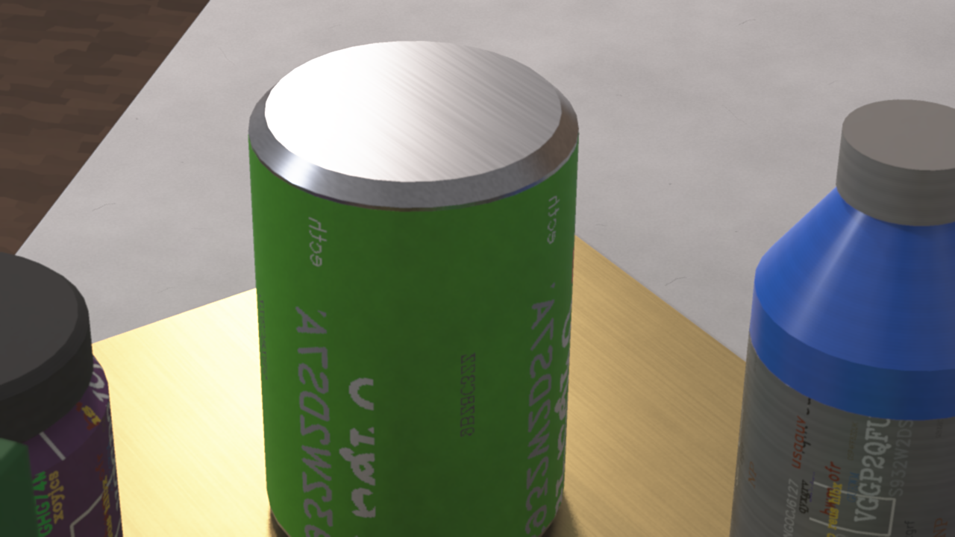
Is point (194, 121) farther from the camera than point (282, 155), or is it the other way around?
Of the two, point (194, 121) and point (282, 155), the farther is point (194, 121).

Estimate depth: the can seen at (414, 291).
Along the camera's viewing axis, the can seen at (414, 291) is 46.6 cm out.

Please tell me the depth of point (557, 214) as seen from the camera.
As far as I can tell, point (557, 214) is 47.7 cm from the camera.

Along the viewing direction, how far away is point (172, 408)?
The image puts point (172, 408) at a depth of 57.2 cm.

Of point (438, 493) and point (34, 83), which one is farther from the camera?
Of the pair point (34, 83) and point (438, 493), the one farther out is point (34, 83).

Quick one: depth of point (489, 455)?
The camera is separated from point (489, 455) by 49.5 cm.

